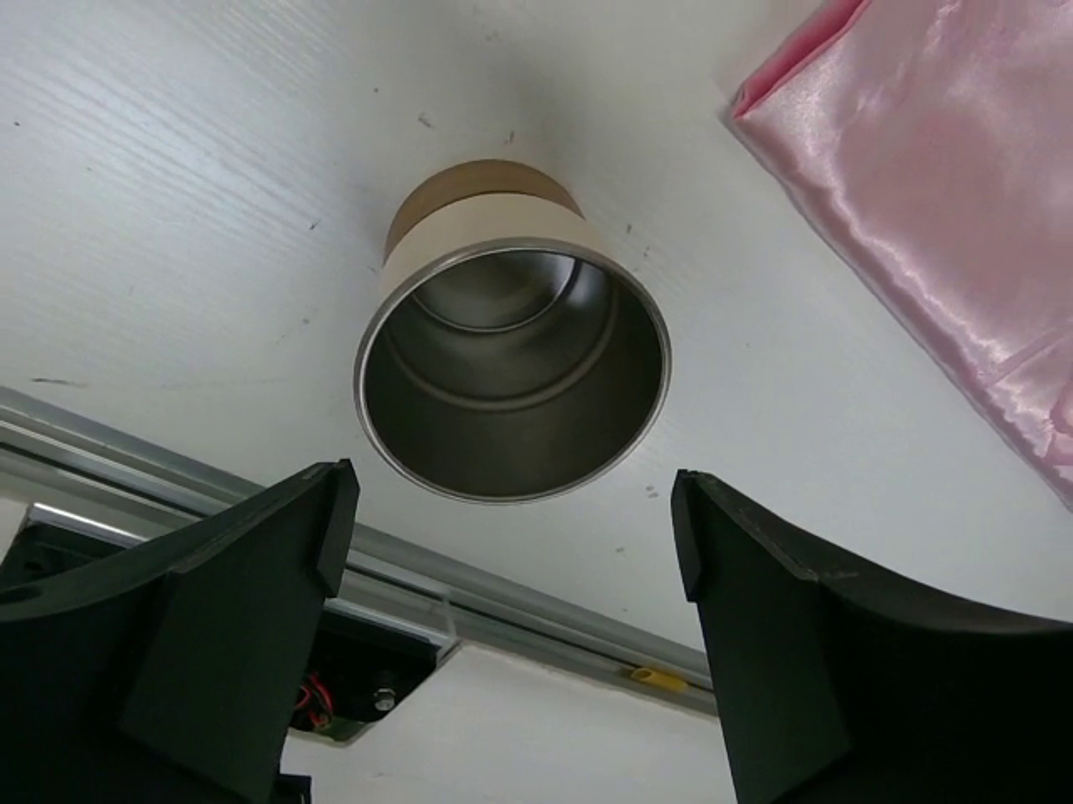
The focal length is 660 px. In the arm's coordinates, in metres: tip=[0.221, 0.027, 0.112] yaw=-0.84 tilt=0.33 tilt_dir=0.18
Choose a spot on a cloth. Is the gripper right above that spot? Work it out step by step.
Cloth: pixel (911, 121)
Going straight down, the gripper lands at: (470, 291)
Error right in the image ≈ 0.142 m
Error up in the image ≈ 0.057 m
Image right, in the arm's axes = (cos(yaw), sin(yaw)) = (cos(-0.84), sin(-0.84)) = (0.667, -0.745)
Image up, in the arm's axes = (-sin(yaw), cos(yaw)) = (0.745, 0.667)
Move = error right * image right + error up * image up = 0.142 * (0.667, -0.745) + 0.057 * (0.745, 0.667) = (0.137, -0.068) m
Goal = tip + move = (0.221, 0.027) + (0.137, -0.068) = (0.358, -0.041) m
Distance to move = sqrt(0.137^2 + (-0.068)^2) = 0.153 m
Lined up (within 0.02 m)? 0.153 >= 0.02, so no
